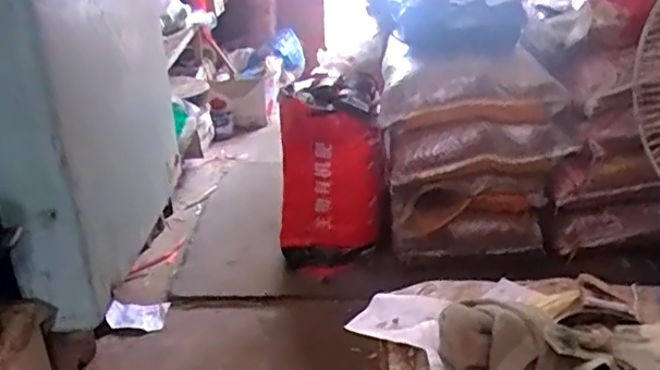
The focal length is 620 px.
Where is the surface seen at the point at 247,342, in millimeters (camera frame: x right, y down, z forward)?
(-198, 378, 1483)

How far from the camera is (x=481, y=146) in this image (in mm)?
1566

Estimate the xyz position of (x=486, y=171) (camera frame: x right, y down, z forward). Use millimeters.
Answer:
(406, -35, 1601)

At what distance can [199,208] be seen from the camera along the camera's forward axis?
224.0cm

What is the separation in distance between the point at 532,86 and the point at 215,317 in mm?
984

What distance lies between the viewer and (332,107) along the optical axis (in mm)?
1526

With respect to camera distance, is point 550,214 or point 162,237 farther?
point 162,237

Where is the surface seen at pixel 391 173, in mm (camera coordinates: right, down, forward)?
(159, -30, 1594)

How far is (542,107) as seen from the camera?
5.000 ft

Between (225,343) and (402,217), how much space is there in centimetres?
55.8

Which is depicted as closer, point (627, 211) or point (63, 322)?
point (63, 322)

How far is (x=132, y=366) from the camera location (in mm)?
1422

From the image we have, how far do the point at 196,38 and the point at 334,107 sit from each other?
1.38 m

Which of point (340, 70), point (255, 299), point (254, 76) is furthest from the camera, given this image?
point (254, 76)

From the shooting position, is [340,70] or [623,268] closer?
[623,268]

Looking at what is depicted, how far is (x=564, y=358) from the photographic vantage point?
2.166 ft

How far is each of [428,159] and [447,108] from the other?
150 mm

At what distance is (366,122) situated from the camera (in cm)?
152.8

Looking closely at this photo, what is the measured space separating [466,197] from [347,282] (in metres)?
0.41

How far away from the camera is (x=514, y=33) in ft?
5.52

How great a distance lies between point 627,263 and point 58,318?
148.9cm

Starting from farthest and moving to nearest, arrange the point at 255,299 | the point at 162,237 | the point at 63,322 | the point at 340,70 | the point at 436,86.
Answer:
the point at 340,70, the point at 162,237, the point at 255,299, the point at 436,86, the point at 63,322

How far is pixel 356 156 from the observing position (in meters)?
1.59
